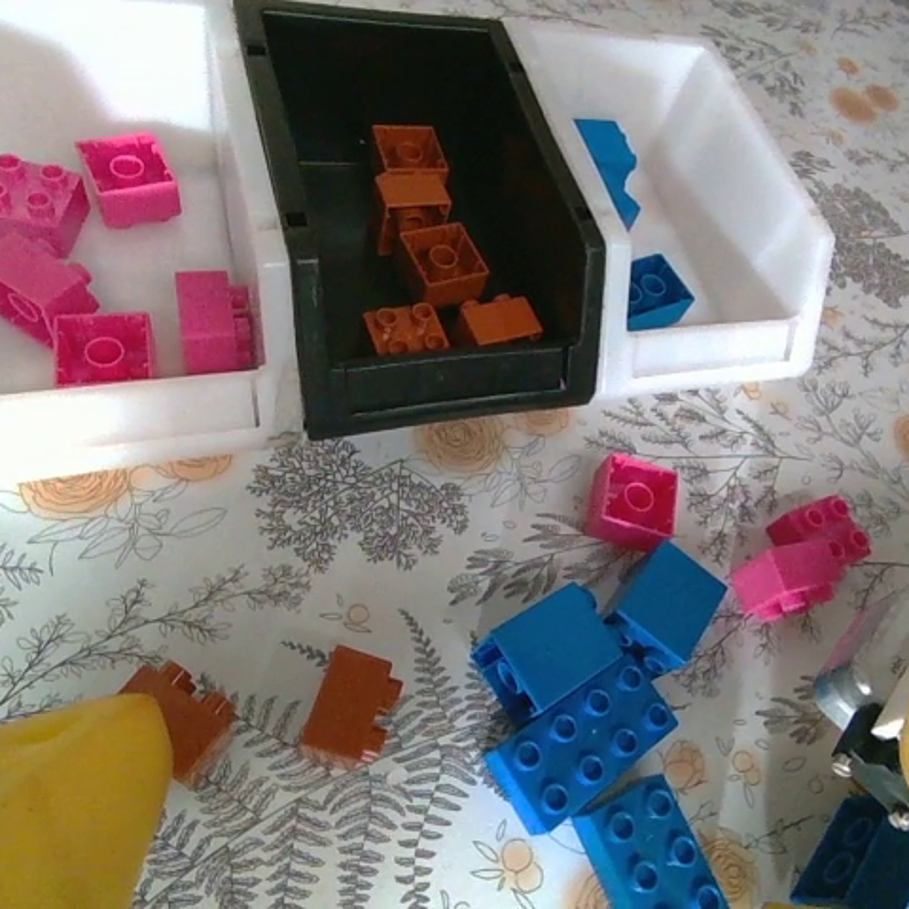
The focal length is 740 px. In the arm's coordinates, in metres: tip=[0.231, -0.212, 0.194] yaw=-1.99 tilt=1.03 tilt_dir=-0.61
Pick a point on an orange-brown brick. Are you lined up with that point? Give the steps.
Orange-brown brick: pixel (358, 690)
Spot straight below the gripper: (367, 836)
Gap right in the image ≈ -0.011 m
Gap up in the image ≈ 0.039 m
Image right, in the arm's axes = (cos(yaw), sin(yaw)) = (cos(-1.99), sin(-1.99)) = (-0.407, -0.913)
Image up, in the arm's axes = (-sin(yaw), cos(yaw)) = (0.913, -0.407)
Move = gap right · image right + gap up · image up = -0.011 · (-0.407, -0.913) + 0.039 · (0.913, -0.407) = (0.040, -0.006) m
New position = tip + move = (0.231, -0.212) + (0.040, -0.006) = (0.271, -0.218) m
Distance to move = √(0.040² + (-0.006)²) = 0.040 m
Lined up (within 0.02 m)? 0.040 ≥ 0.02, so no
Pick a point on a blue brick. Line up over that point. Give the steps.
Blue brick: pixel (574, 748)
Spot straight below the gripper: (367, 836)
Gap right in the image ≈ 0.065 m
Gap up in the image ≈ 0.027 m
Image right, in the arm's axes = (cos(yaw), sin(yaw)) = (cos(-1.99), sin(-1.99)) = (-0.407, -0.913)
Image up, in the arm's axes = (-sin(yaw), cos(yaw)) = (0.913, -0.407)
Move = gap right · image right + gap up · image up = 0.065 · (-0.407, -0.913) + 0.027 · (0.913, -0.407) = (-0.002, -0.070) m
New position = tip + move = (0.231, -0.212) + (-0.002, -0.070) = (0.229, -0.282) m
Distance to move = √((-0.002)² + (-0.070)²) = 0.070 m
Already lined up (within 0.02 m)? 0.070 ≥ 0.02, so no
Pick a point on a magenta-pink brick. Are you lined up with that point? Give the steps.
Magenta-pink brick: pixel (35, 288)
Spot straight below the gripper: (367, 836)
Gap right in the image ≈ -0.139 m
Gap up in the image ≈ 0.170 m
Image right, in the arm's axes = (cos(yaw), sin(yaw)) = (cos(-1.99), sin(-1.99)) = (-0.407, -0.913)
Image up, in the arm's axes = (-sin(yaw), cos(yaw)) = (0.913, -0.407)
Move = gap right · image right + gap up · image up = -0.139 · (-0.407, -0.913) + 0.170 · (0.913, -0.407) = (0.212, 0.058) m
New position = tip + move = (0.231, -0.212) + (0.212, 0.058) = (0.443, -0.154) m
Distance to move = √(0.212² + 0.058²) = 0.220 m
Lined up (within 0.02 m)? 0.220 ≥ 0.02, so no
